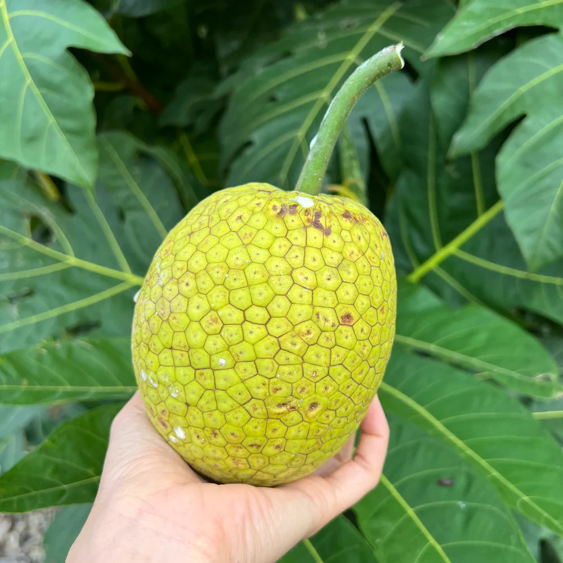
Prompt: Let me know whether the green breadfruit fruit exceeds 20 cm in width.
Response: No

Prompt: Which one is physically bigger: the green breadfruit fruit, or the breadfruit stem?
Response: green breadfruit fruit

